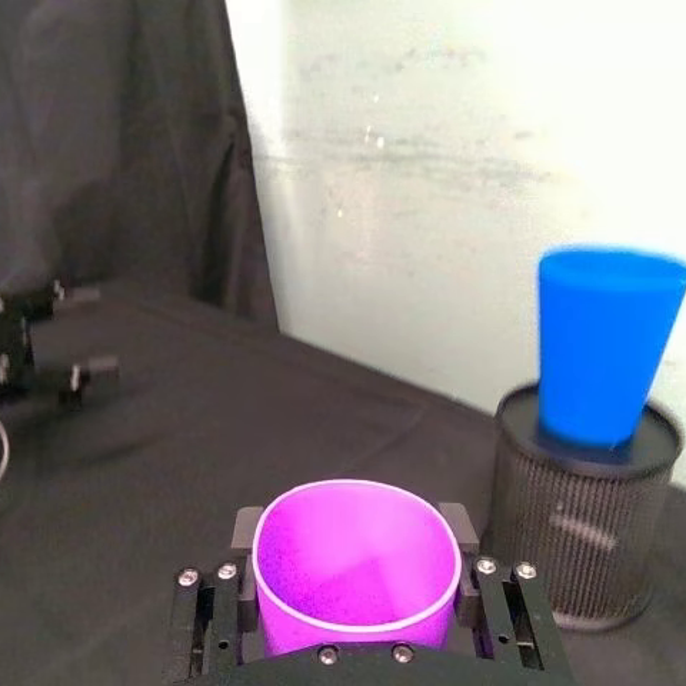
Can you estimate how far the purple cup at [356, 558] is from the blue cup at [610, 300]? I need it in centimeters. 14.9cm
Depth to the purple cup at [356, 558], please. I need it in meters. 0.166m
